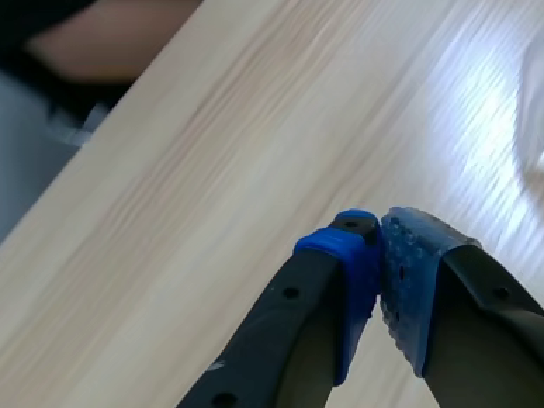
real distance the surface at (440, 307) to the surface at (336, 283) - 18 mm
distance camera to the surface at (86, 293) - 379 mm
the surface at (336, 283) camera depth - 95 mm
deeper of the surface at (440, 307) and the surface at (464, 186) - The surface at (464, 186)
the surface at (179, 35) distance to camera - 453 mm
